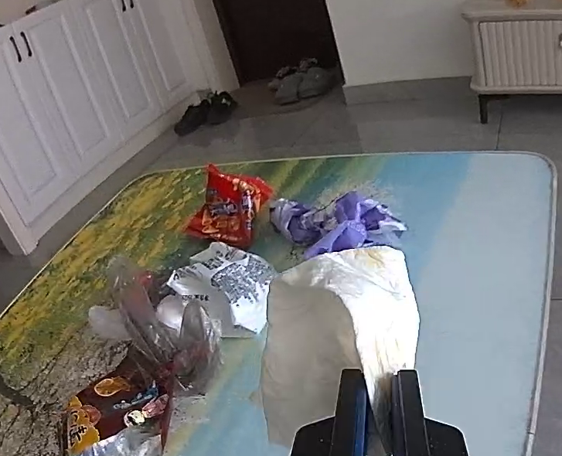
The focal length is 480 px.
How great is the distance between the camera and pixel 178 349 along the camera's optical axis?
310mm

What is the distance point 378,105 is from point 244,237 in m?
1.65

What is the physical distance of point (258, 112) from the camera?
7.764 feet

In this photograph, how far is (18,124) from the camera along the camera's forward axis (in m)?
1.86

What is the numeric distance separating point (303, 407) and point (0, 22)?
2531 millimetres

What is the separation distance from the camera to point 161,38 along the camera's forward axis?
258.6 centimetres

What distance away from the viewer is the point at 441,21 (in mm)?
1643

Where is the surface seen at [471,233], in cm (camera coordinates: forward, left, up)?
(35.3, -14.8, -0.3)

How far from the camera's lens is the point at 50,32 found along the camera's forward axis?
194.3cm

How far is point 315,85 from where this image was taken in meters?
2.27

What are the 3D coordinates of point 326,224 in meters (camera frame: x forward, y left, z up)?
(0.398, -0.038, 0.003)

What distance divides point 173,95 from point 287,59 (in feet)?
2.32

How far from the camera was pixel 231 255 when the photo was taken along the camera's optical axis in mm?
360

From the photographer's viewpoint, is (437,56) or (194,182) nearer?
(194,182)

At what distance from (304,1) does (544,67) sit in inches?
60.65

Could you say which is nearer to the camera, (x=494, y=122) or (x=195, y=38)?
(x=494, y=122)

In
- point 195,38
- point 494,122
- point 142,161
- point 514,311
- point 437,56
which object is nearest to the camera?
point 514,311

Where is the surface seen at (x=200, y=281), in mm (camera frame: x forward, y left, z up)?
(326, 56, -36)

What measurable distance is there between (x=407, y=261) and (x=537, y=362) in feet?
0.44

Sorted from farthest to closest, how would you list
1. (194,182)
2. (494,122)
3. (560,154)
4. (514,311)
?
(494,122) > (560,154) > (194,182) > (514,311)

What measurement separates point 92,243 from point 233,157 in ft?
4.60

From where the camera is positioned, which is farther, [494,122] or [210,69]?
[210,69]

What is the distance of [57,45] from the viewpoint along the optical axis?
6.531 ft
